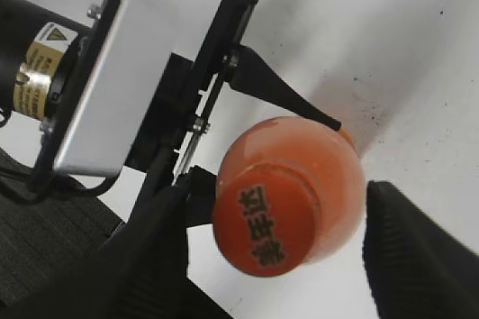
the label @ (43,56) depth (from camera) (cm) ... 21.4
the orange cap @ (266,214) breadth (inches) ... 1.2
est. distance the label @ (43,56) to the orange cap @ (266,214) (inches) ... 6.1
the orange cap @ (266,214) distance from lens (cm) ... 12.1
